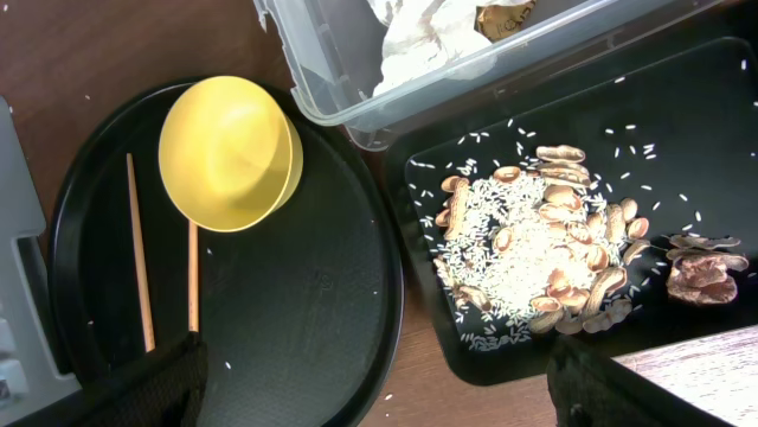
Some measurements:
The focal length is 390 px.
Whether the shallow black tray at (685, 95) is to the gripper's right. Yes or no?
yes
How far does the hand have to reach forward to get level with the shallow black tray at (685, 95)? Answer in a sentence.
The gripper's remaining advance to be level with the shallow black tray at (685, 95) is 20.3 cm.
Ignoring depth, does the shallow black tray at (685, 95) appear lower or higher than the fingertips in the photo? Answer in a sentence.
In the photo, the shallow black tray at (685, 95) appears higher than the fingertips.
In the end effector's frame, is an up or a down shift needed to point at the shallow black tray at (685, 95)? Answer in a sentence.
In the gripper's own frame, pointing straight at the shallow black tray at (685, 95) requires the gripper to move up.
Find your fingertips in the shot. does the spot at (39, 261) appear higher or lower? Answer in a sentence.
The spot at (39, 261) is higher in the shot.
